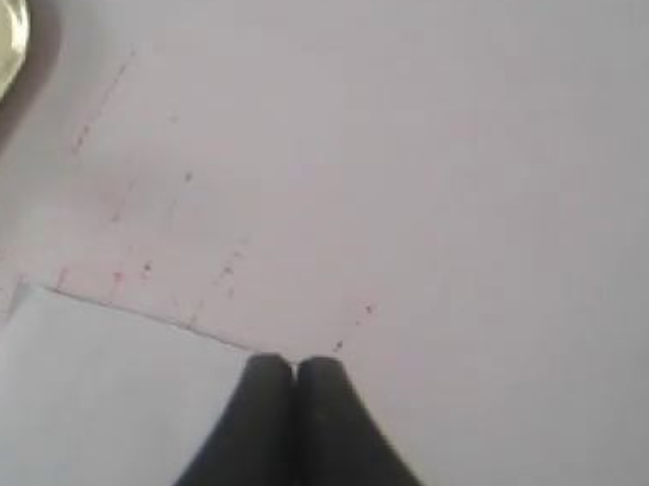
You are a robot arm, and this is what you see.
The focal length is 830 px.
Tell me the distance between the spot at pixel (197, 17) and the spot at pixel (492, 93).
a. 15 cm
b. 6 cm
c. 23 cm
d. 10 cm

d. 10 cm

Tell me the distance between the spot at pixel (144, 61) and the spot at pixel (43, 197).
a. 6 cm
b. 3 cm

a. 6 cm

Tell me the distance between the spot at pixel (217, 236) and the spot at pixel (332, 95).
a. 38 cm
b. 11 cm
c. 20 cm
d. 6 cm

d. 6 cm

